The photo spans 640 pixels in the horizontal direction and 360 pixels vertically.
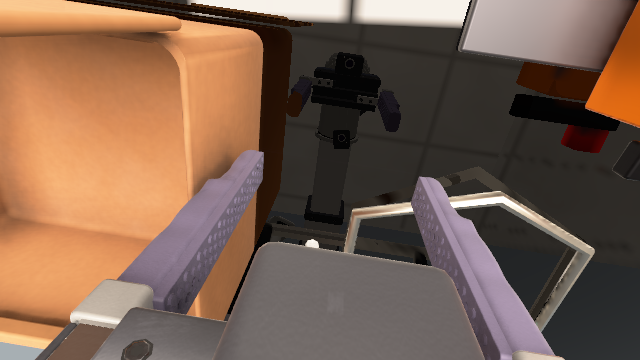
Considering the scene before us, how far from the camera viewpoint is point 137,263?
8.4 centimetres

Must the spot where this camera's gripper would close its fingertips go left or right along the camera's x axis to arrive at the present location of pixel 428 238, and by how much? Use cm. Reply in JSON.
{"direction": "right", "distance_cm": 3.7}

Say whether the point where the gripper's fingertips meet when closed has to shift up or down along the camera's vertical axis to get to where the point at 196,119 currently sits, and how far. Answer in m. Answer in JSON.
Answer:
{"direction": "up", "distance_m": 0.022}

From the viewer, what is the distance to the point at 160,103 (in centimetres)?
22.3

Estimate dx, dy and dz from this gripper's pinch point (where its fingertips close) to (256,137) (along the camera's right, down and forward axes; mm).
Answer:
(-54, -28, 50)

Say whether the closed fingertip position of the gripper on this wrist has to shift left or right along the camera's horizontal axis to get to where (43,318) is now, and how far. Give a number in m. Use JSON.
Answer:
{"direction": "left", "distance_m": 0.183}

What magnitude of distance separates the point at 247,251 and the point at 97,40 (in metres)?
0.177

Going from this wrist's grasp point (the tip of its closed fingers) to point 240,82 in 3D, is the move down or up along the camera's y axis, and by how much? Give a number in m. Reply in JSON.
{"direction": "up", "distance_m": 0.050}

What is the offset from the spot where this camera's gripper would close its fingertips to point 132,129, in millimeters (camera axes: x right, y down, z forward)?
(-149, -36, 65)

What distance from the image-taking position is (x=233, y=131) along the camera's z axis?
0.545 feet

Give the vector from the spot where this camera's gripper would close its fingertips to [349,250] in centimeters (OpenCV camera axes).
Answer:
(1.4, 5.9, 9.0)

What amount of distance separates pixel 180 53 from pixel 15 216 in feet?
0.948

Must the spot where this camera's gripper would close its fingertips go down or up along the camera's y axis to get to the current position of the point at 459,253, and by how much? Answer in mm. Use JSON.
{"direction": "down", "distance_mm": 26}

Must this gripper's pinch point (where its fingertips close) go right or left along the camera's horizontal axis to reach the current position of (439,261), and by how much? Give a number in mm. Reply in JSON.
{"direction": "right", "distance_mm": 35}

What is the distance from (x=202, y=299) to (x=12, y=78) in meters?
0.217

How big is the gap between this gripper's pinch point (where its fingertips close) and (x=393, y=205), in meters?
0.083

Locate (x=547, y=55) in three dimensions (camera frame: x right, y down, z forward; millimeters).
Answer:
(135, -74, 187)

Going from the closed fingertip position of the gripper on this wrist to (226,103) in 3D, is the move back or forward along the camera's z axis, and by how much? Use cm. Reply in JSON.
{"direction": "back", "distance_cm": 1.9}

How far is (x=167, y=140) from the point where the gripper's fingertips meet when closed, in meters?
0.143

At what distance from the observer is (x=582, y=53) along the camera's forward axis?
18.5 centimetres
